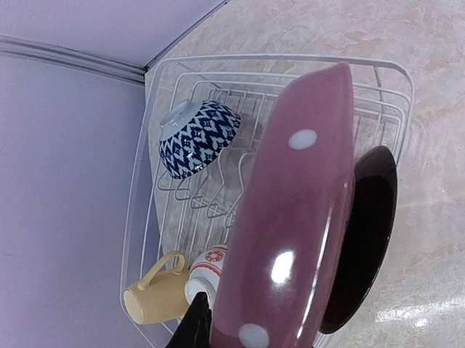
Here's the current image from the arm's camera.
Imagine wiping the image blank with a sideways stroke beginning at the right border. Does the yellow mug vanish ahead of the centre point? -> no
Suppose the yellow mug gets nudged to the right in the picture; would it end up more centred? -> yes
